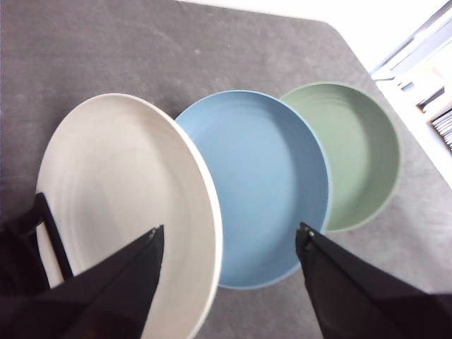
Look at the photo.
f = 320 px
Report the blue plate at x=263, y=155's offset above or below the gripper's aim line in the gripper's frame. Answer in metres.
down 0.032 m
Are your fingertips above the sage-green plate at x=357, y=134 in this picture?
no
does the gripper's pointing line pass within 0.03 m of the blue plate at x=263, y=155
no
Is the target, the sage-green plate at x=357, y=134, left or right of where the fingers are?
right
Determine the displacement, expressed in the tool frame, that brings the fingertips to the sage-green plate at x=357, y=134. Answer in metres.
right 0.164 m / down 0.032 m / forward 0.296 m
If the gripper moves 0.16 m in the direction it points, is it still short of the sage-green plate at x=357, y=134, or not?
yes
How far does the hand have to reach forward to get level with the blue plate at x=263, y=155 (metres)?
0.207 m
